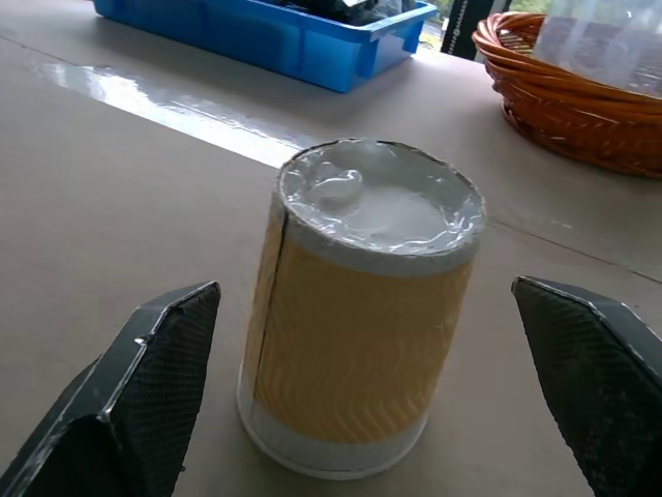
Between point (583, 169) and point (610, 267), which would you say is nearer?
point (610, 267)

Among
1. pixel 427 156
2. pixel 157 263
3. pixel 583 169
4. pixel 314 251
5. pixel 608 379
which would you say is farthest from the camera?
pixel 583 169

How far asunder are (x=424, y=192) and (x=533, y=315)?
43 millimetres

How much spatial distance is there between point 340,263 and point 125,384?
0.161 feet

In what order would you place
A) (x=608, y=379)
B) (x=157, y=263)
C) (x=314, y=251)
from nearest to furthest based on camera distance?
(x=608, y=379) < (x=314, y=251) < (x=157, y=263)

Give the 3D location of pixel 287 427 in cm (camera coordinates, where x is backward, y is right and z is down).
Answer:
(-11.6, -1.1, 5.1)

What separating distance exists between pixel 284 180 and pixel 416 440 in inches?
3.63

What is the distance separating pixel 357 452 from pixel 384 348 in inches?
1.49

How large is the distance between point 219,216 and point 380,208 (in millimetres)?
127

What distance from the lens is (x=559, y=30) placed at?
0.348m

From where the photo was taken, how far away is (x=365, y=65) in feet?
1.286

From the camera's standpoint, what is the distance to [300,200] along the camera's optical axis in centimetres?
10.1

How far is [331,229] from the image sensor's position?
9.6cm

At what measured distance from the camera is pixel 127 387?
6.1cm

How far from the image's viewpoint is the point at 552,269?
8.26 inches

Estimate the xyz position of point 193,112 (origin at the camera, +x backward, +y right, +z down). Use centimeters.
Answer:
(-31.5, -10.1, -10.4)

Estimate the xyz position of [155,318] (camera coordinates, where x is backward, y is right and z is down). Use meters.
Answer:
(-0.073, -0.030, 0.013)

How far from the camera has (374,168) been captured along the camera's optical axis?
0.382ft

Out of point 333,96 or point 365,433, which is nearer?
point 365,433

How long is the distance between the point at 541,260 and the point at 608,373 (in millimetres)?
162

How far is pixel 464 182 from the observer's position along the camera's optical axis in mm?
115

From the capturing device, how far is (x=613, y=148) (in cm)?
31.7

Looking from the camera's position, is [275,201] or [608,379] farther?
[275,201]
